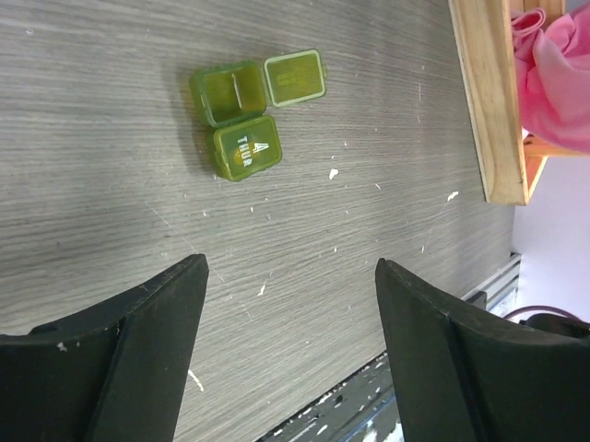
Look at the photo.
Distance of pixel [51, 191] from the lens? 15.6 cm.
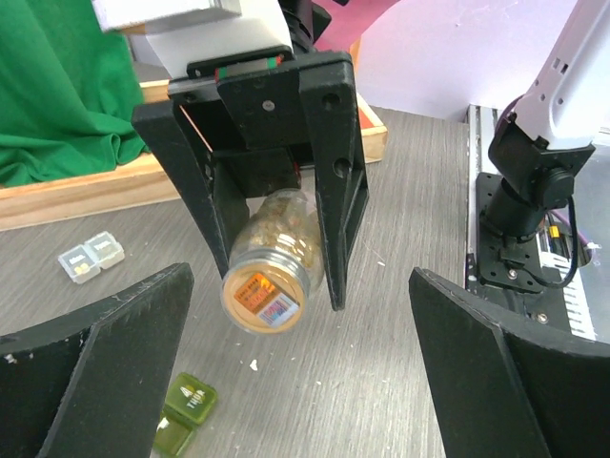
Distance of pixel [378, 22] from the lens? 63.8 cm.
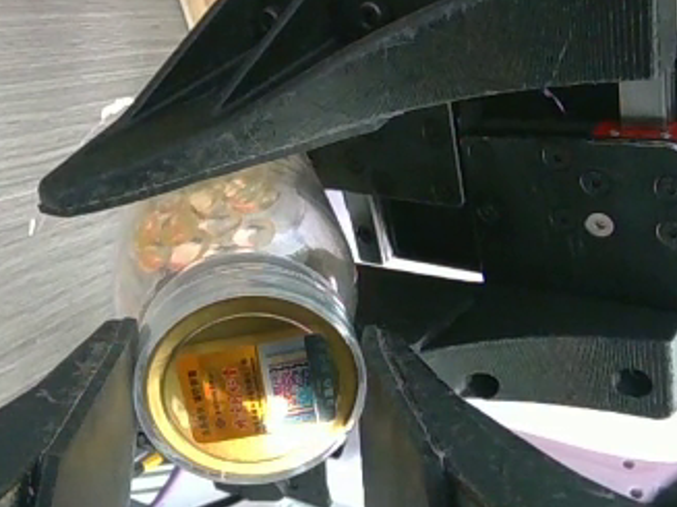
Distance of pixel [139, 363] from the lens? 11.7 cm.
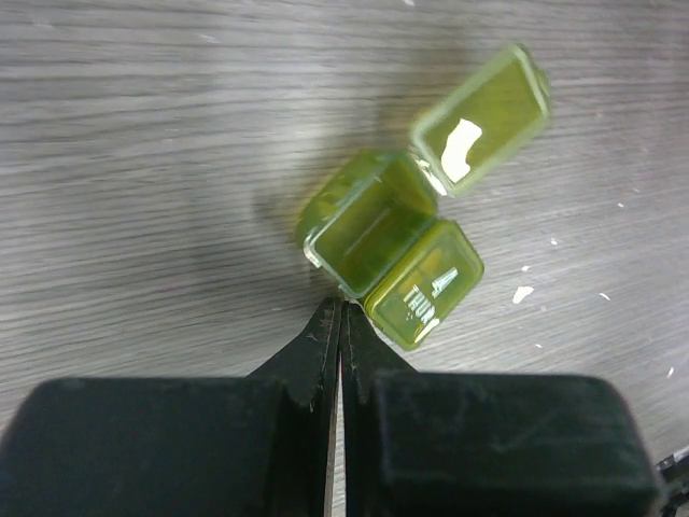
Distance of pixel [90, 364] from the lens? 12.3 cm.
